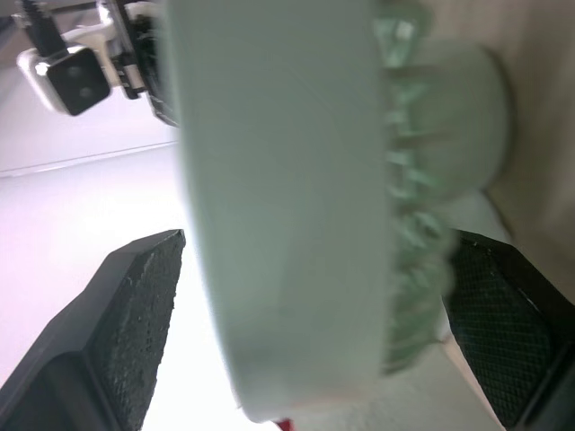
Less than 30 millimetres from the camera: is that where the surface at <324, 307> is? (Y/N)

N

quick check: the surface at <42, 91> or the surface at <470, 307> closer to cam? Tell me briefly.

Going with the surface at <470, 307>.

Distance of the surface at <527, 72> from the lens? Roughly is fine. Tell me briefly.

It's 85 millimetres away.

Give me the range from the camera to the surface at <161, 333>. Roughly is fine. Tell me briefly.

The depth is 83 millimetres.

